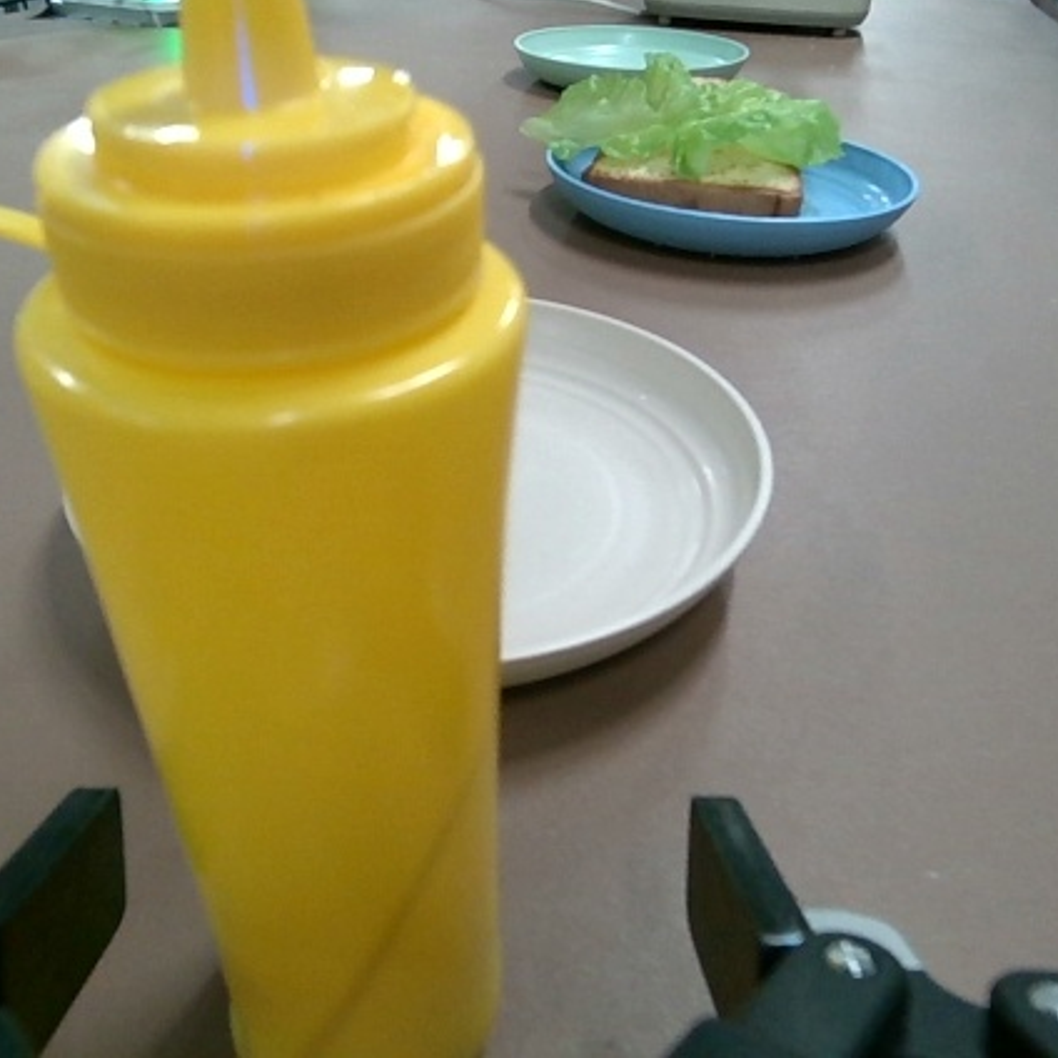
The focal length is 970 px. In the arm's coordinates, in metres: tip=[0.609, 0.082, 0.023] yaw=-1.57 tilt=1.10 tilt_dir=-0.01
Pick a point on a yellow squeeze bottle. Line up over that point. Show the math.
Yellow squeeze bottle: at (268, 333)
Spot straight below the gripper: (419, 920)
Error right in the picture ≈ -0.007 m
Error up in the picture ≈ -0.036 m, after correcting for the viewing angle (in raw pixels, the point is above the landing spot)
Picture right, in the arm's axes = (cos(yaw), sin(yaw)) = (cos(-1.57), sin(-1.57)) = (0.001, -1.000)
Picture up, in the arm's axes = (-sin(yaw), cos(yaw)) = (1.000, 0.001)
Move = error right × picture right + error up × picture up = -0.007 × (0.001, -1.000) + (-0.036) × (1.000, 0.001) = (-0.036, 0.007) m
Target = tip + move = (0.609, 0.082) + (-0.036, 0.007) = (0.573, 0.089) m
Distance to move = √((-0.036)² + 0.007²) = 0.037 m
Lined up before the move (within 0.02 m)? 0.037 ≥ 0.02, so no
